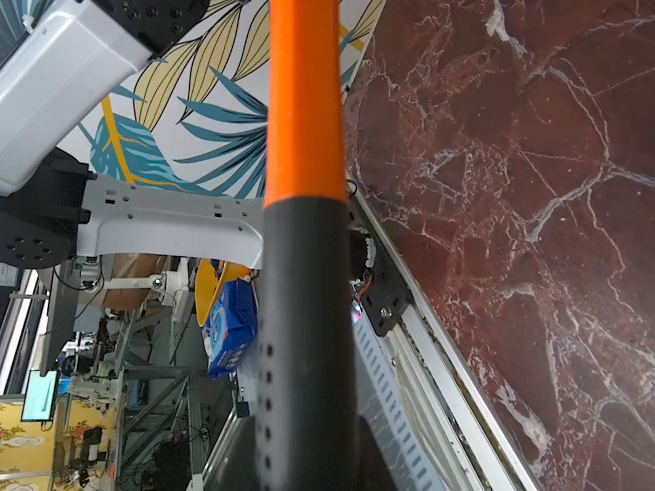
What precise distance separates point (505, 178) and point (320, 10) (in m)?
0.344

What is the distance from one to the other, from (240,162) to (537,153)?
21.32 inches

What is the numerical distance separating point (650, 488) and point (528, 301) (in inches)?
5.01

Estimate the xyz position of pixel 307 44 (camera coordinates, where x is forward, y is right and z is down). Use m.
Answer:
(0.085, -0.004, -0.040)

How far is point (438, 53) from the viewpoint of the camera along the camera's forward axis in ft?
1.559

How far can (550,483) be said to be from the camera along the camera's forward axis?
0.337m

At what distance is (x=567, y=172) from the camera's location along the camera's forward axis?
0.337 meters

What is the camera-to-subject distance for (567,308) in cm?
33.3

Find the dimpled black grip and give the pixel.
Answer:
(307, 348)

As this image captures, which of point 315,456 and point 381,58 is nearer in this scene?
point 315,456

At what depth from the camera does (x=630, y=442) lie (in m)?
0.294

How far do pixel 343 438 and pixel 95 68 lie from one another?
0.867 ft

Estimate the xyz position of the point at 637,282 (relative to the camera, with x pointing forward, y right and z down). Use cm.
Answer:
(29.3, 20.5, 2.1)

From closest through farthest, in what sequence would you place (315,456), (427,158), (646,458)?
(315,456) < (646,458) < (427,158)

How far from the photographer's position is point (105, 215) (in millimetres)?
365

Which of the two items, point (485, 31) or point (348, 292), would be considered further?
point (485, 31)

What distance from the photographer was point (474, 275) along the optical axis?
41.0cm

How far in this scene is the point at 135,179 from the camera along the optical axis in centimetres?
72.5
